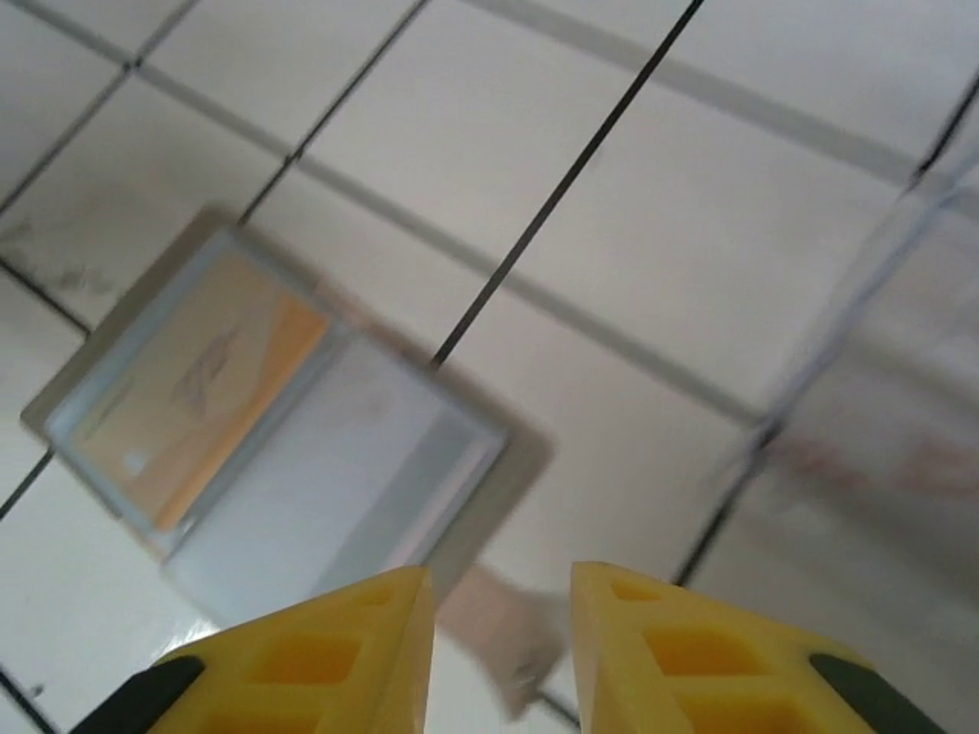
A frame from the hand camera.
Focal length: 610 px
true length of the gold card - 86mm
